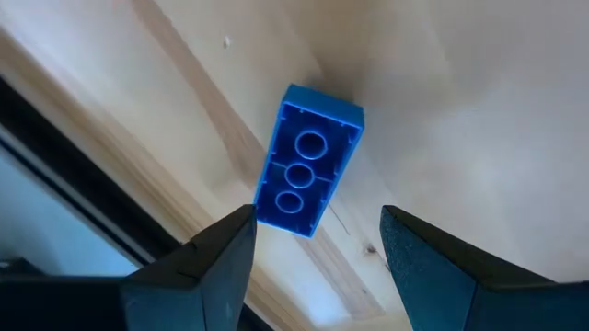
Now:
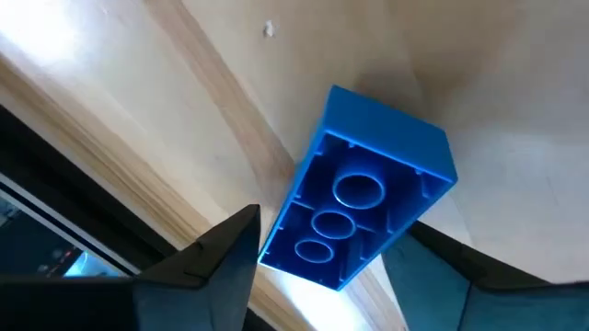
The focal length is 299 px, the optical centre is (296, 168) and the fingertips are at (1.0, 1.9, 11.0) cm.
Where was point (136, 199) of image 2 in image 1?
[140, 189]
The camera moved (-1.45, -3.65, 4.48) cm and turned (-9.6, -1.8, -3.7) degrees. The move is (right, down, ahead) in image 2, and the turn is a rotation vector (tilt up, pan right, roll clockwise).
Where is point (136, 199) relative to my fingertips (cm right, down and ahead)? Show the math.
In image 1: (140, 189)
Lens distortion: small
Without the rotation = (140, 189) rotated by (9.6, 1.8, 3.7) degrees = (152, 129)
Shift in y = 129 - 199 = -70 px
Pixels from centre = 129 - 168 = -39 px
Depth = (focal length * move down - pixels from centre * move ahead) / shift = (299 * (-3.65) - (-39) * 4.48) / (-70) = (-1091.35 - (-174.72)) / (-70) = -916.63 / (-70) = 13.1 cm
Right of the camera = (x - centre x) * depth / focal length = (136 - 296) * 13.1 / 299 = -7.0 cm
Down from the camera = (y - centre y) * depth / focal length = (199 - 168) * 13.1 / 299 = 1.4 cm
Offset = (right, down, depth) - fingertips = (-7.0, 1.4, 13.1) - (1.0, 1.9, 11.0) = (-8.0, -0.5, 2.1) cm
Between the fingers? no
